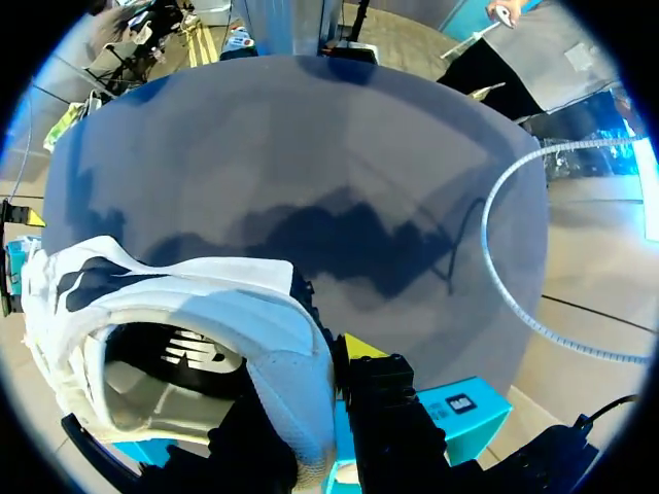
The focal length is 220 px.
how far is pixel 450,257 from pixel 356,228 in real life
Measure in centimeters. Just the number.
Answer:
17.6
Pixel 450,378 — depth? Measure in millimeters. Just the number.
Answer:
358
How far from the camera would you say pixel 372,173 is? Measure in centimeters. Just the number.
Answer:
31.2
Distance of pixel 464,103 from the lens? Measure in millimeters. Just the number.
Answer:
319
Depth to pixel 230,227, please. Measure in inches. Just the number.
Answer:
11.7
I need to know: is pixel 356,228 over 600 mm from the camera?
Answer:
no
